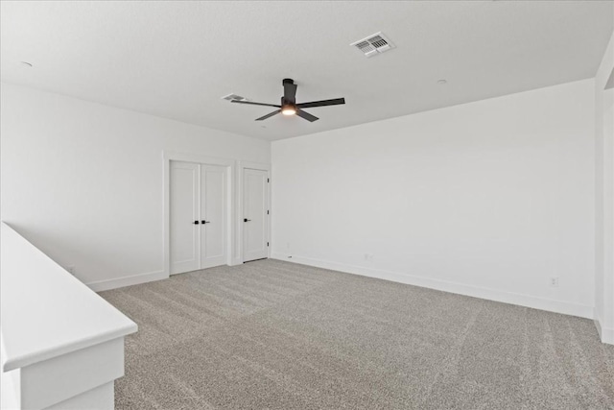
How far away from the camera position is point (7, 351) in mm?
567

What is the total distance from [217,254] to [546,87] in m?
5.94

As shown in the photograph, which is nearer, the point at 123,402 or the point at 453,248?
the point at 123,402

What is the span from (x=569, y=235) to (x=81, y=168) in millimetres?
6544

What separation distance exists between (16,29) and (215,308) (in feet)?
10.9

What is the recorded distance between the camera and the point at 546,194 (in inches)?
152

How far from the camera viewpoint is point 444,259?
468cm

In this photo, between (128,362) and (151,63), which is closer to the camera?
(128,362)

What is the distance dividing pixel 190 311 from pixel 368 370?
228cm

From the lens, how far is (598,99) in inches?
133

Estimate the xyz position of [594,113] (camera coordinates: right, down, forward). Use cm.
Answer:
(336, -107, 356)

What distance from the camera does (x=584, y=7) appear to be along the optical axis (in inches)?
89.5

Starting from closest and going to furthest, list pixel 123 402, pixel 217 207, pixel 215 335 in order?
1. pixel 123 402
2. pixel 215 335
3. pixel 217 207

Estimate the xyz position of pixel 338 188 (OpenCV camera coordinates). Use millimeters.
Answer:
(616, -322, 6008)

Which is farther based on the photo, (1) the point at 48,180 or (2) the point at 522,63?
(1) the point at 48,180

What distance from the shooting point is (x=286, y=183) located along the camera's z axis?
6902 millimetres

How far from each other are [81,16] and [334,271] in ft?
16.5

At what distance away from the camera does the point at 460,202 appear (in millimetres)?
4535

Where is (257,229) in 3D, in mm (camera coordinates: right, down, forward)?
(-1124, 546, 6918)

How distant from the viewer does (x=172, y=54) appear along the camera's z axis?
3016 millimetres

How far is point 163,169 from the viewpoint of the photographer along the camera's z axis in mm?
5223

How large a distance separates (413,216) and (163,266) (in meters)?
4.32

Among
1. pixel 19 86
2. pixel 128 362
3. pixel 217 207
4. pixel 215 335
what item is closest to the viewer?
pixel 128 362
